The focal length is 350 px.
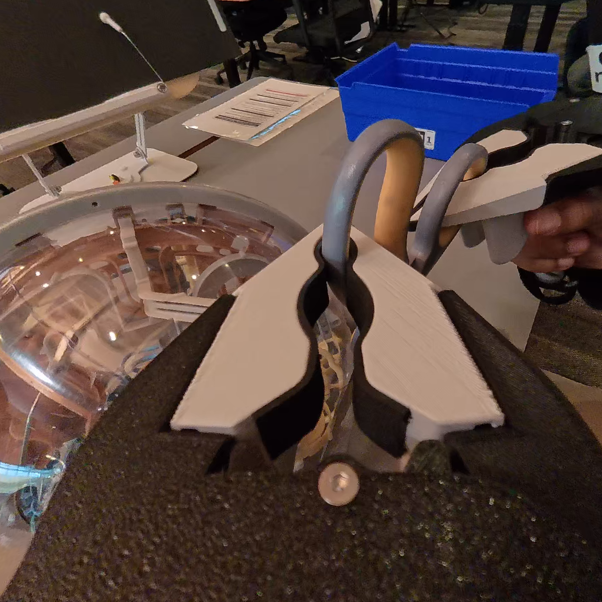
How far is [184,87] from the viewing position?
471 millimetres

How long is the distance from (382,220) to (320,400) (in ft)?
0.240

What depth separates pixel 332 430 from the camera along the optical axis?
0.188 metres

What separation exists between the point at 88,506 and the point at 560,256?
0.808ft

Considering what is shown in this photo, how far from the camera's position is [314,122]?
25.34 inches

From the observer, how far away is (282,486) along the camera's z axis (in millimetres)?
56

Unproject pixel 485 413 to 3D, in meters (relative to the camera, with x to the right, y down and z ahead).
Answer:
(0.035, 0.021, 0.065)

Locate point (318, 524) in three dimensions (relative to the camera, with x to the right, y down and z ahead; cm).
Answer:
(0.3, 3.0, 5.2)

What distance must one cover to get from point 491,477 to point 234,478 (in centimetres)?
4.0

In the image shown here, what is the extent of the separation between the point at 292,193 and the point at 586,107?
372 mm

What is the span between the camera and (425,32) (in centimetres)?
323.4

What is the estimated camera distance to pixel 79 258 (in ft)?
0.529

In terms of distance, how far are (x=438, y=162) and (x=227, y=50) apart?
351mm

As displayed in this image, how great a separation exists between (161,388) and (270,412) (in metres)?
0.023

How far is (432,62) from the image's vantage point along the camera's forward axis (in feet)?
1.853

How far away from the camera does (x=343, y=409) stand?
0.226 m

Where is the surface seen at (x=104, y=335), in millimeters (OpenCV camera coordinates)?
(-77, 12, 155)

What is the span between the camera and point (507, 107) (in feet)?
1.247
